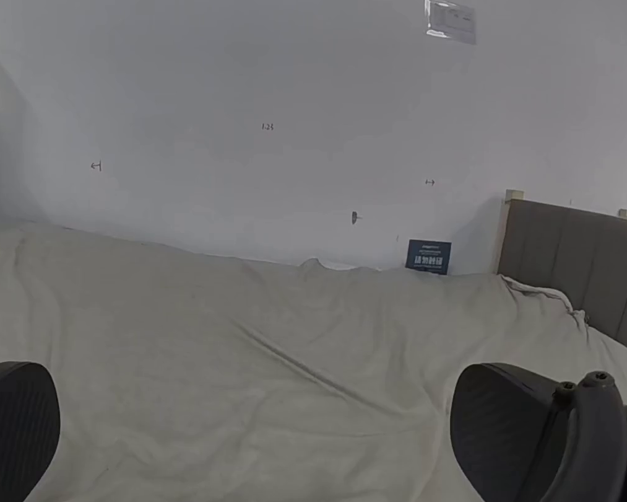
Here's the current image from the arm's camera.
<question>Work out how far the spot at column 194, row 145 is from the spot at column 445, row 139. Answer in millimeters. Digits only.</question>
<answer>928</answer>
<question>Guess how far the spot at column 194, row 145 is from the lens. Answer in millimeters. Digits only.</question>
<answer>1149</answer>
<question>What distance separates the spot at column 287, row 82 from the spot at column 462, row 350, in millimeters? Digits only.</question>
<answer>988</answer>
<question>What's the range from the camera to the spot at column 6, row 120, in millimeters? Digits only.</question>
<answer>1039</answer>
